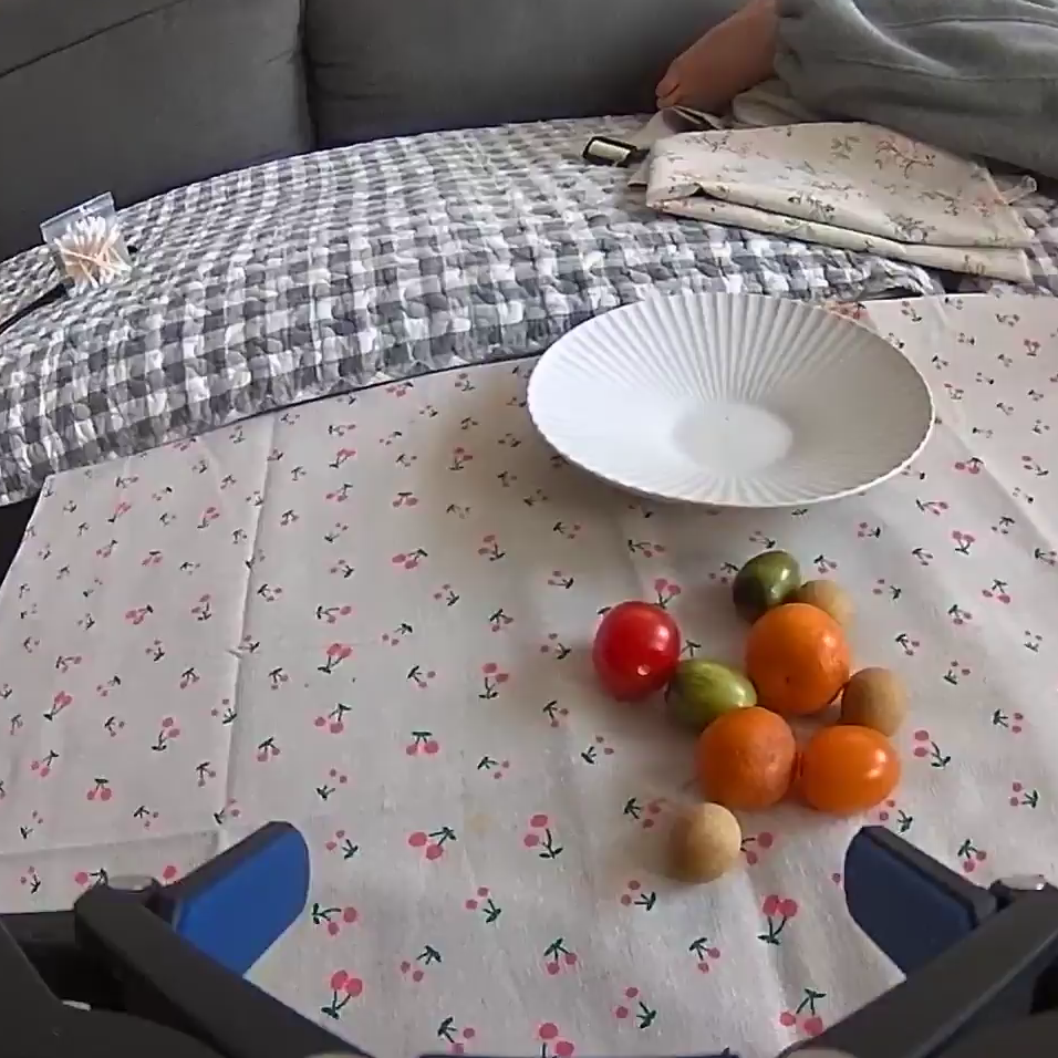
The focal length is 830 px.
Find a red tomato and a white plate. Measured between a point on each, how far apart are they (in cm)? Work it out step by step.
Red tomato: at (640, 640), depth ≈ 32.2 cm
White plate: at (726, 401), depth ≈ 46.6 cm
Difference across the image ≈ 15.4 cm
Depth difference = 46.6 - 32.2 = 14.4 cm
Distance = sqrt(difference across the image^2 + depth difference^2) = sqrt(15.4^2 + 14.4^2) = 21.1 cm
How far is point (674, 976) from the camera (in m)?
0.257
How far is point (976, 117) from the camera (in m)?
0.555
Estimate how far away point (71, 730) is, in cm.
35.0
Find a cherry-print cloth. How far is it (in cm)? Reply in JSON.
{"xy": [332, 615], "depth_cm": 38.8}
